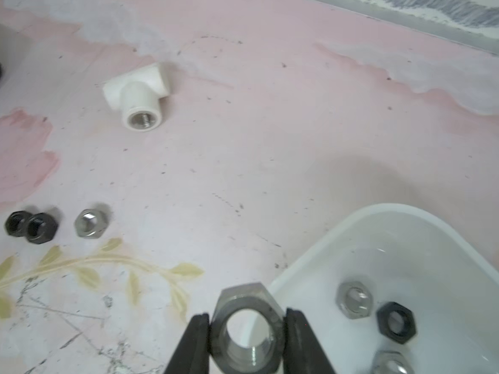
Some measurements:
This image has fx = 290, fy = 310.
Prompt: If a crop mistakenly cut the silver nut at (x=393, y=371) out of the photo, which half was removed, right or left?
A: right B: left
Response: A

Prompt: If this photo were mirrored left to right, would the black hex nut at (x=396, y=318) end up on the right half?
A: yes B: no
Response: B

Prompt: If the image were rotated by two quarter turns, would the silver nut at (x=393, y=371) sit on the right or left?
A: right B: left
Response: B

